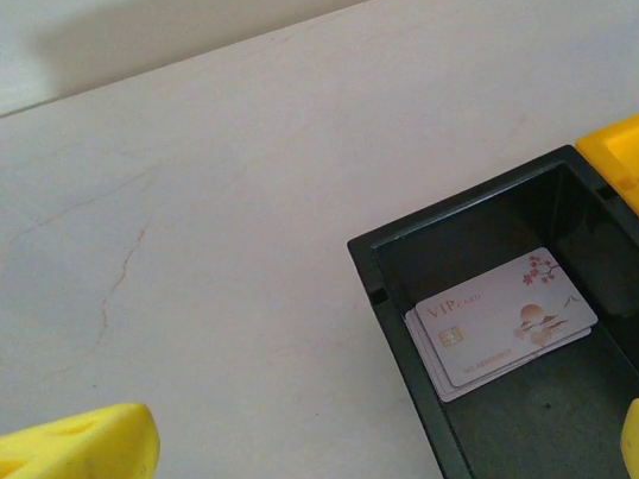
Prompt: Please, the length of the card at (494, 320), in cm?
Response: It's 8.4 centimetres long.

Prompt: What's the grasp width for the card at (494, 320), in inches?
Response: Roughly 2.1 inches.

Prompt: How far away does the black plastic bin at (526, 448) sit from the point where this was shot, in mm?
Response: About 227 millimetres from the camera.

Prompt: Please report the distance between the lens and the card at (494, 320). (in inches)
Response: I'd say 10.1 inches.

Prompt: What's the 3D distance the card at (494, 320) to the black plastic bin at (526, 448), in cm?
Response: Best guess: 6.6 centimetres.

